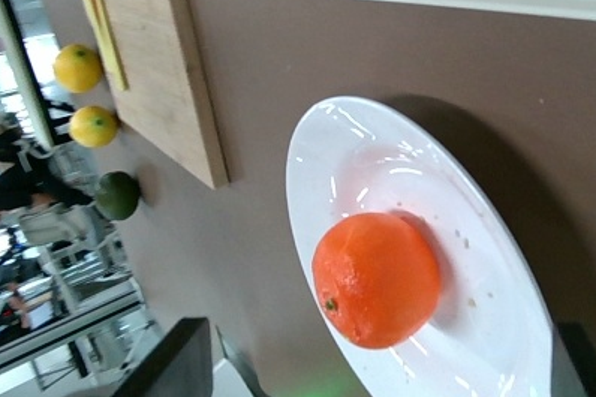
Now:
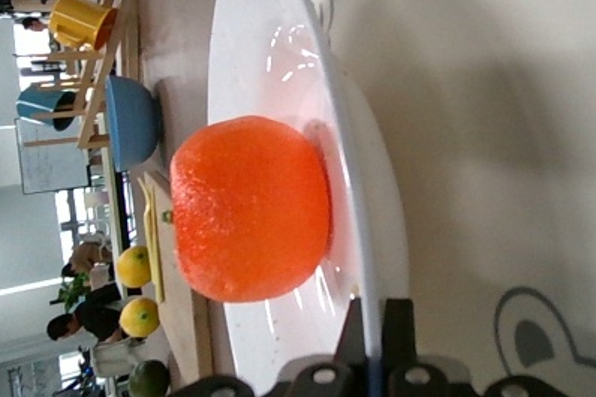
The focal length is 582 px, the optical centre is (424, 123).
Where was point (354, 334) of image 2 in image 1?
on the gripper
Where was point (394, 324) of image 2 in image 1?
on the gripper
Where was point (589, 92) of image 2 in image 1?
out of view
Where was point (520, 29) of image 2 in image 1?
out of view
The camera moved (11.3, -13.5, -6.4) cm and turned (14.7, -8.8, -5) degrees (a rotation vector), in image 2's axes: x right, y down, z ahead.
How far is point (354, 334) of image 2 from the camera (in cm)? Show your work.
Match in image 1: it moves with the camera, so can't triangulate
Depth ≈ 13.7 cm
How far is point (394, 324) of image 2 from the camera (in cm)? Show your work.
Match in image 1: it moves with the camera, so can't triangulate
Depth ≈ 14.1 cm
